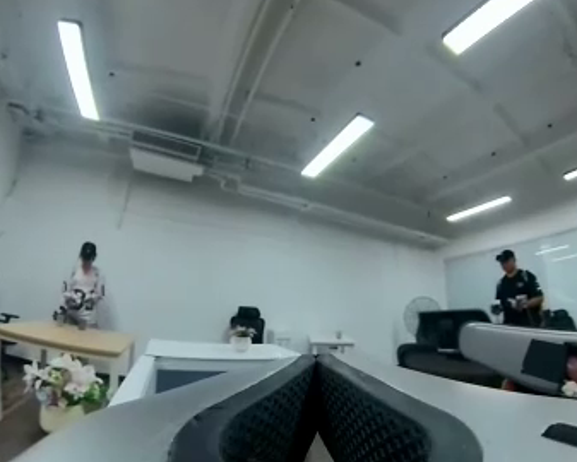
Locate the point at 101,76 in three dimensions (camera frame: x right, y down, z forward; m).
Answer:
(-2.278, -1.855, 2.506)

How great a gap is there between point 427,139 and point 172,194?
13.194 feet

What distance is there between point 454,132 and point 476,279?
3157 millimetres

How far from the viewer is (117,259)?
3.270 m

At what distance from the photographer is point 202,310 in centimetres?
354.1

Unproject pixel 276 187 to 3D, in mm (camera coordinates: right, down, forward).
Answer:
(-208, -748, 4386)

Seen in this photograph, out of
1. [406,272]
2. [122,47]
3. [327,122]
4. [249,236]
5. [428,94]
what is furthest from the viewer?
[406,272]

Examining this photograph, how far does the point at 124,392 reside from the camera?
0.303 meters

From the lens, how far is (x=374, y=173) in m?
4.666

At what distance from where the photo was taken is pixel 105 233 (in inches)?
129.06

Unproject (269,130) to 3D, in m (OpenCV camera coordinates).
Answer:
(-0.289, -1.486, 3.694)

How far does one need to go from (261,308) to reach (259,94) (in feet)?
9.861

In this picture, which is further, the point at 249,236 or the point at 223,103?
the point at 249,236

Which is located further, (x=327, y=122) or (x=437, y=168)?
(x=437, y=168)

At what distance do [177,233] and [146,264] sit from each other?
0.621 m

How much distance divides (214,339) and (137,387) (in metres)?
3.522

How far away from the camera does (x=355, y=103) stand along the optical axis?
307.8 cm

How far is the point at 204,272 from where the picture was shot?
368.8 centimetres

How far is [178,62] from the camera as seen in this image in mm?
2453

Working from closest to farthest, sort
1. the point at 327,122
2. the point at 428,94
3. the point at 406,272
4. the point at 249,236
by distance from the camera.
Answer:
the point at 428,94 < the point at 327,122 < the point at 249,236 < the point at 406,272

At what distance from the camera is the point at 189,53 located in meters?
2.352

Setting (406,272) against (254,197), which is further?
(406,272)

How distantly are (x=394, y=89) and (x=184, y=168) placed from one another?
2921mm
